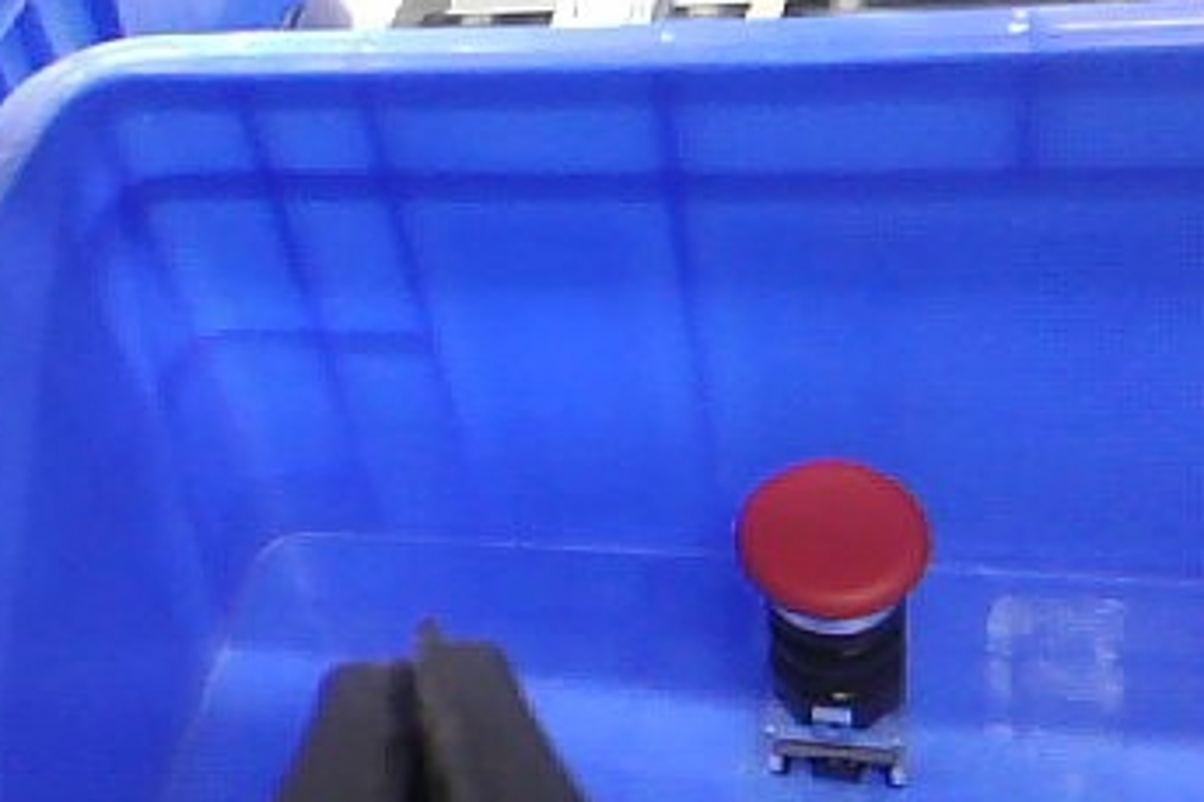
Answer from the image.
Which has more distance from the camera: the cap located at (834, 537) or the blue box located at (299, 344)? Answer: The blue box, by depth.
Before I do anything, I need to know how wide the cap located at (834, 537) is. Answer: I'd put it at 1.5 inches.
